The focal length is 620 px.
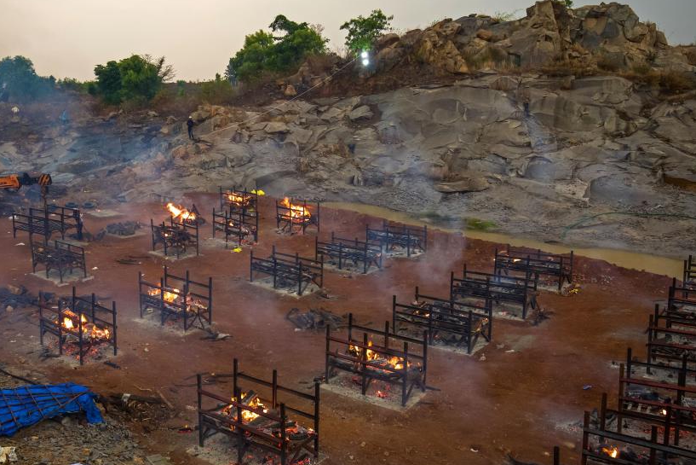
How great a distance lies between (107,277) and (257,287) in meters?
6.15

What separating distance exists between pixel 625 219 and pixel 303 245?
53.3 feet

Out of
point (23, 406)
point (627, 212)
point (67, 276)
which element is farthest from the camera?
point (627, 212)

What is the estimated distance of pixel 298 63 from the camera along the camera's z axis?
57.8m

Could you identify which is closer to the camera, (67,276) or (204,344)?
(204,344)

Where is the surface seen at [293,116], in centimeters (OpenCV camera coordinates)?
(-422, -884, 4741)

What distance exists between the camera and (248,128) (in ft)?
152

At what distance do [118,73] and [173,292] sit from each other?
4460cm

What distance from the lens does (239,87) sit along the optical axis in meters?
56.6

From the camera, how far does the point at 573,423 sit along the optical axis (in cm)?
1412

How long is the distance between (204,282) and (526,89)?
91.5 ft

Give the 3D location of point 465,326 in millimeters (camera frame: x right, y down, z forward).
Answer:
(3381, 2722, 18103)

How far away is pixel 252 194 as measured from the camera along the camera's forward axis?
3807cm

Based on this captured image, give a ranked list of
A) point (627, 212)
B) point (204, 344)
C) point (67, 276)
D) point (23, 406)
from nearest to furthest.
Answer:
1. point (23, 406)
2. point (204, 344)
3. point (67, 276)
4. point (627, 212)

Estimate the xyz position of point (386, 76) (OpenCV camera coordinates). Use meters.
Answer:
(2.95, -12.26, 49.45)

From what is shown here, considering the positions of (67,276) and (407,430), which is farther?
(67,276)

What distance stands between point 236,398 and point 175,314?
23.6 ft

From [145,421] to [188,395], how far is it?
1.63 metres

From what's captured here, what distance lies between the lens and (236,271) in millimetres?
25494

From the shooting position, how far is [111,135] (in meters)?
50.1

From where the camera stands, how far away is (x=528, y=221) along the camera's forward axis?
33.9m

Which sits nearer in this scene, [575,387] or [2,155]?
[575,387]

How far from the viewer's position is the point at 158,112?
53727 millimetres
